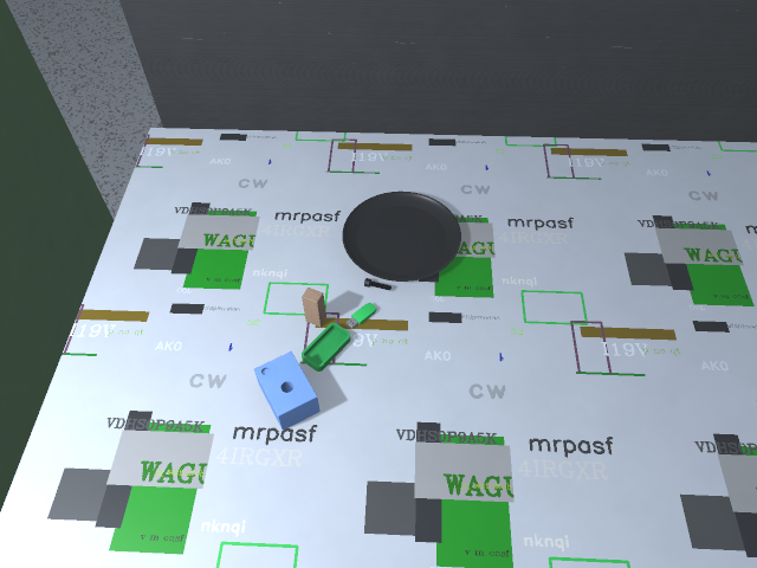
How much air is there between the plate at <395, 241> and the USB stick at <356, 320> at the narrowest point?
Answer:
~4 centimetres
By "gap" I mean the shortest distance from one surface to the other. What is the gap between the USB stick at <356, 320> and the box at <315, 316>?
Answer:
~3 centimetres
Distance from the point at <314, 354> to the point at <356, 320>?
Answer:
~8 centimetres
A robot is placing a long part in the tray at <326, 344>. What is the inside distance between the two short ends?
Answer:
~6 centimetres
